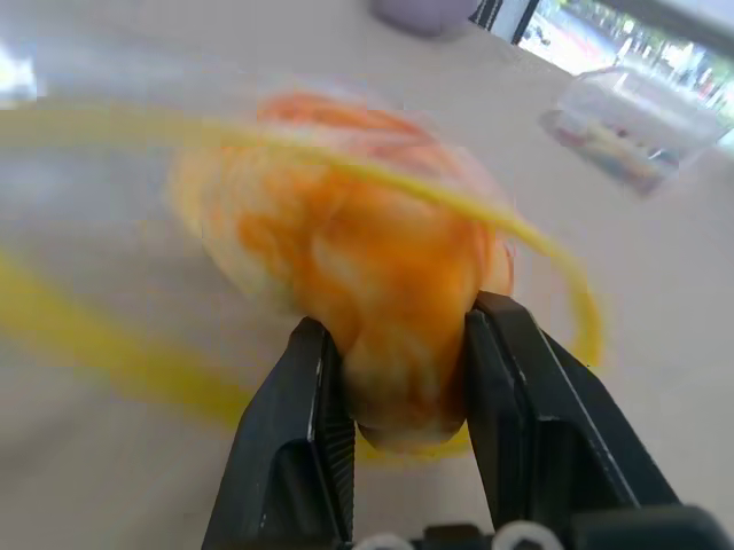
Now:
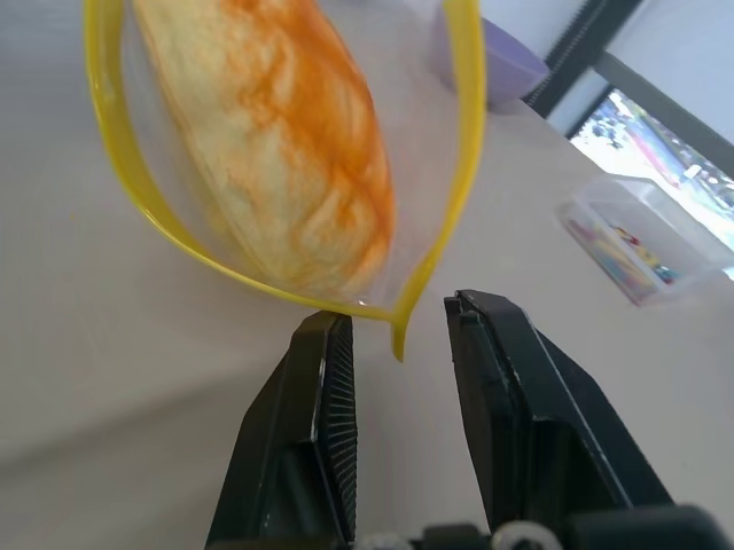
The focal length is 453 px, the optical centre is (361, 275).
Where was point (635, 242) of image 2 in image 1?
[624, 134]
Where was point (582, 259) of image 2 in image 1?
[581, 166]
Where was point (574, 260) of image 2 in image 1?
[574, 169]
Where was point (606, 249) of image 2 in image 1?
[601, 149]
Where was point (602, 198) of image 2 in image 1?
[581, 99]
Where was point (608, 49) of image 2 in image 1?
out of view
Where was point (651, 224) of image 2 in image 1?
[633, 111]
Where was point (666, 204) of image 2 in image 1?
[643, 87]
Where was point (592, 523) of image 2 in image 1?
on the gripper
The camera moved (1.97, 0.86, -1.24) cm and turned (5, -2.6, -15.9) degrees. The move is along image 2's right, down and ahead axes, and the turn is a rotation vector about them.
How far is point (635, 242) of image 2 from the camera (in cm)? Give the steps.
In image 1: (624, 134)
Lens distortion: small
Without the rotation = (624, 134) rotated by (-5, 2.6, 15.9) degrees = (671, 253)
Parallax in x = 671 - 635 = 36 px
Pixels from centre = 671 - 361 = 310 px
Depth = (focal length * move right - pixels from centre * move ahead) / parallax = (453 * 1.97 - 310 * (-1.24)) / 36 = (892.41 - (-384.4)) / 36 = 1276.81 / 36 = 35.5 cm
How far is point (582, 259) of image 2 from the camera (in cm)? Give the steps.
In image 1: (581, 166)
Lens distortion: small
Without the rotation = (581, 166) rotated by (-5, 2.6, 15.9) degrees = (621, 272)
Parallax in x = 621 - 582 = 39 px
Pixels from centre = 621 - 361 = 260 px
Depth = (focal length * move right - pixels from centre * move ahead) / parallax = (453 * 1.97 - 260 * (-1.24)) / 39 = (892.41 - (-322.4)) / 39 = 1214.81 / 39 = 31.1 cm
